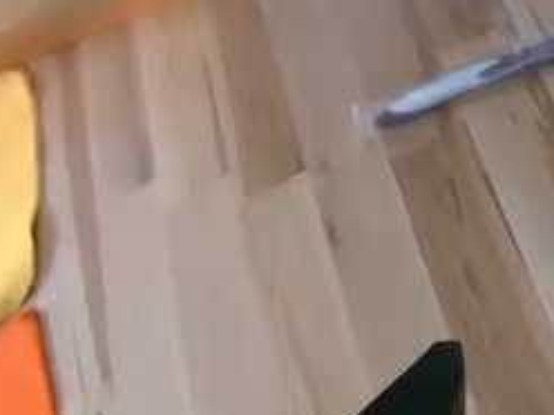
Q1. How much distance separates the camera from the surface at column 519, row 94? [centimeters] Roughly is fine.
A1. roughly 36 cm

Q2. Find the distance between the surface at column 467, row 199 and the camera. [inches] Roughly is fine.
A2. roughly 14 in

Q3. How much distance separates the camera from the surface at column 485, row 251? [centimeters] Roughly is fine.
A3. roughly 33 cm

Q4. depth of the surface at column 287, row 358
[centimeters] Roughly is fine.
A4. roughly 36 cm

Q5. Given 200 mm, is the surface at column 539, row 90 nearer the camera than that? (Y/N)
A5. N

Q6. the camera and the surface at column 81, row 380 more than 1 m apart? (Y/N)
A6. N

